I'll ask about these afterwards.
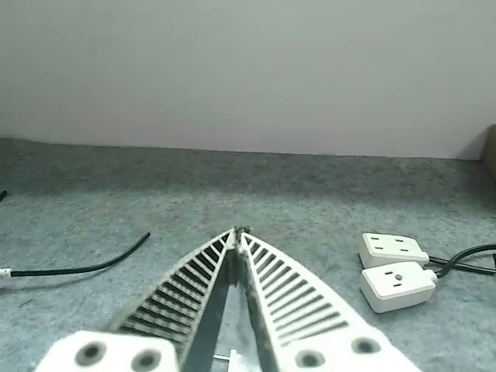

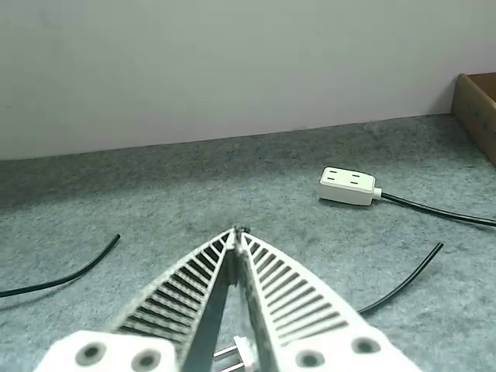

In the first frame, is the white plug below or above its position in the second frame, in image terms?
Below

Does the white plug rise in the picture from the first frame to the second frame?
Yes

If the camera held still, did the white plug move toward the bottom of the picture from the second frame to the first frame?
Yes

